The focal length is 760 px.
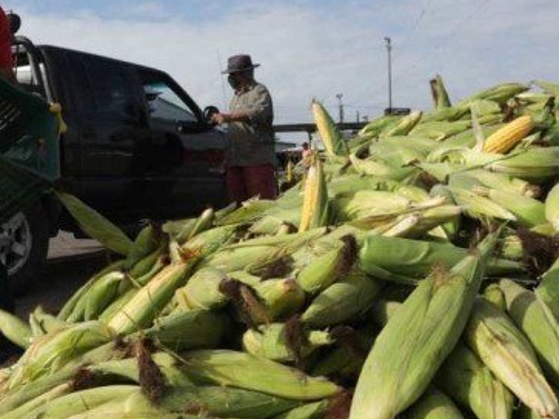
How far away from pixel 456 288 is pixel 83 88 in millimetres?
5345

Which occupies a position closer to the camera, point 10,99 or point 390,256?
point 390,256

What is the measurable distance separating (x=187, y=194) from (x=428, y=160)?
183 inches

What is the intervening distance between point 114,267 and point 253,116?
4.94 meters

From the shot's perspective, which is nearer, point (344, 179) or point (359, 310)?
point (359, 310)

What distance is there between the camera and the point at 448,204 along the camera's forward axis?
261 centimetres

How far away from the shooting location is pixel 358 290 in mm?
2161

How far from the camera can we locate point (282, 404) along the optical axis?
194 cm

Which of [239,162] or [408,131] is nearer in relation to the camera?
[408,131]

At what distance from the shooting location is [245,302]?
2.18 metres

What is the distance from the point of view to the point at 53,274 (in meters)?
7.46

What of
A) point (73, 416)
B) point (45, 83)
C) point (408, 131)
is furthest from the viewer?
point (45, 83)

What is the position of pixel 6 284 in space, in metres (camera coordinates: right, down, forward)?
(-1.45, 0.40, 3.92)

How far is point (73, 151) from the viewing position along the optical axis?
20.7ft

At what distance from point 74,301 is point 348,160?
162 centimetres

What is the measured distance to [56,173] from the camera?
3.48 metres

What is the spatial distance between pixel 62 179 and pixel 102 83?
4.19ft

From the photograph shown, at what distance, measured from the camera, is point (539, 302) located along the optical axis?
2.10 m

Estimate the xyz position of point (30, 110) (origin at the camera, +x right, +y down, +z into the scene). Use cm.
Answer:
(-127, -50, 372)

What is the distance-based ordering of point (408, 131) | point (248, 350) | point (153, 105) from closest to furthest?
point (248, 350) < point (408, 131) < point (153, 105)

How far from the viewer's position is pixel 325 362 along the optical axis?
83.4 inches

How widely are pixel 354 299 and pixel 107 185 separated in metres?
4.93

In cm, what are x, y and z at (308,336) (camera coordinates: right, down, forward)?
(8, 34, 207)
